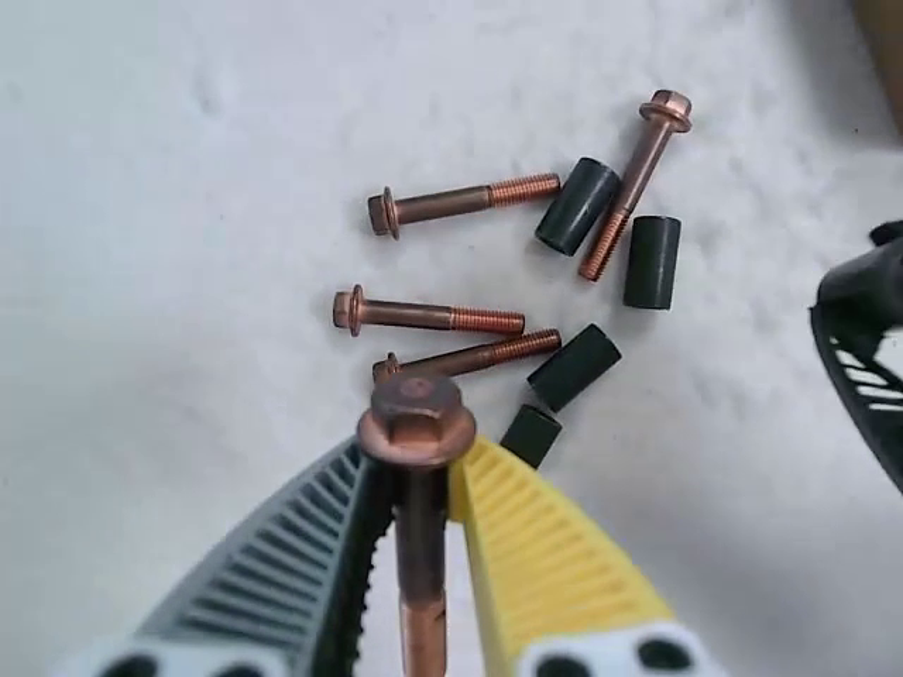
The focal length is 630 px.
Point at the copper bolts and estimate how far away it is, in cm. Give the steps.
Pixel: (431, 315)
Edges: (333, 310), (502, 310)
Size in the image = 502 - 333 = 169 px
Physical size ≈ 6.9 cm
Depth = focal length * physical size / size in the image = 630 * 6.9 / 169 = 25.7 cm
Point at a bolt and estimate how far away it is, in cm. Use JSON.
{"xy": [412, 430], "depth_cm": 11.1}
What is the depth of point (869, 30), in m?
0.235
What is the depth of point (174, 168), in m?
0.265
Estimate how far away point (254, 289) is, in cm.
26.5
